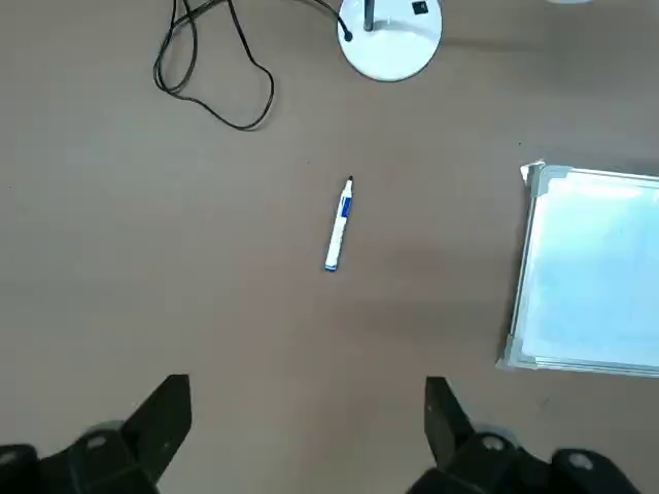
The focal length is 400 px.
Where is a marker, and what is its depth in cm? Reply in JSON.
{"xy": [339, 222], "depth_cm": 55.5}
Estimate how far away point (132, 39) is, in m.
0.531
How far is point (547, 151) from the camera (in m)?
0.559
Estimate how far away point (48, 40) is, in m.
0.528
